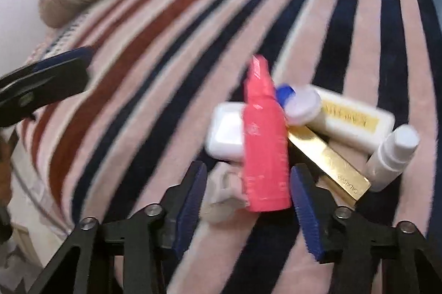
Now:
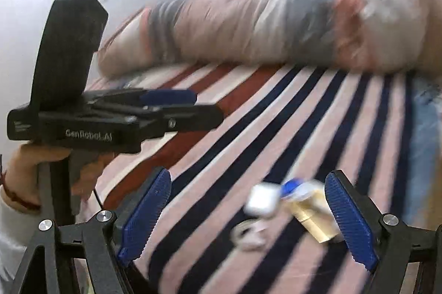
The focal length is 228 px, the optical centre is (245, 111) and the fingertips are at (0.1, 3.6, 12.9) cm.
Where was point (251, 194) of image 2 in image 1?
[212, 123]
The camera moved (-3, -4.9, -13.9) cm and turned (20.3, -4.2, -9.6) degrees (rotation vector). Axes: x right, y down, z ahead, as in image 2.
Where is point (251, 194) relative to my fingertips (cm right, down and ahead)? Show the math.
Match in image 1: (212, 123)
Lens distortion: small
Corrected for the turn = (212, 123) rotated by (-20.3, 4.2, 9.6) degrees = (218, 203)
Disparity in x = 218 - 251 = -33 px
Pixels from centre = 218 - 245 = -27 px
Depth = (focal length · move right - pixels from centre · move ahead) / disparity = (228 · (-3) - (-27) · (-13.9)) / (-33) = (-684 - 375.3) / (-33) = -1059.3 / (-33) = 32.1 cm
Right of the camera ≈ 0.9 cm
Down from the camera ≈ 12.3 cm
From the fingertips = (right, down, depth) - fingertips = (0.9, 12.3, 32.1) - (0.1, 3.6, 12.9) = (0.8, 8.7, 19.2) cm
Between the fingers? no
